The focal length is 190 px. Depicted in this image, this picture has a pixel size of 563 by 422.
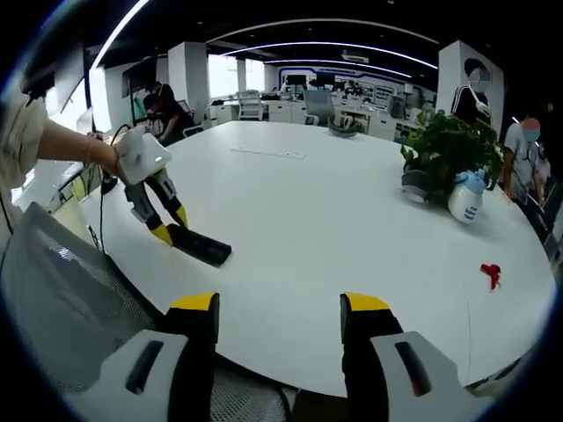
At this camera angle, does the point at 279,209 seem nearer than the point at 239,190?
Yes

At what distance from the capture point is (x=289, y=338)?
0.608 ft

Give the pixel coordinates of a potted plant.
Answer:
(449, 146)

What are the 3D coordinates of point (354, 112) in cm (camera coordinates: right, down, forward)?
(112.7, -148.2, 234.4)

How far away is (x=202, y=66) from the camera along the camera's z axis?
3.308 meters

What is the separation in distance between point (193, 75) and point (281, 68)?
3.211 m

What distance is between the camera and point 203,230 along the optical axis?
1.105 ft

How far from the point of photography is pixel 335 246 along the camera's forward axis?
12.01 inches

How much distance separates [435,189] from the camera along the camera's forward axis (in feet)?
1.237

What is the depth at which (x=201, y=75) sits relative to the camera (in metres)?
3.434

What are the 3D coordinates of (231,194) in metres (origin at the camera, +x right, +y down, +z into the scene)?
(-0.117, -0.040, 0.437)

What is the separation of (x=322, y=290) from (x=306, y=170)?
38.4cm

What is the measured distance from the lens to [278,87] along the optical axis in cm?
533.4

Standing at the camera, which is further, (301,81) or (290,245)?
(301,81)

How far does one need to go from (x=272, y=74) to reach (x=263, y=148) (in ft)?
20.694

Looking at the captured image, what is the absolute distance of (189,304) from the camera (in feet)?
0.283

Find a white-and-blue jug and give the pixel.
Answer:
(464, 198)

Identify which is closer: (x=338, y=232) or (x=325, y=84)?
(x=338, y=232)

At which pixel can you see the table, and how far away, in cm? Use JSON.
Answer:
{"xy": [351, 220], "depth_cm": 36.0}

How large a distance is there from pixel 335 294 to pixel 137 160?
0.330 m
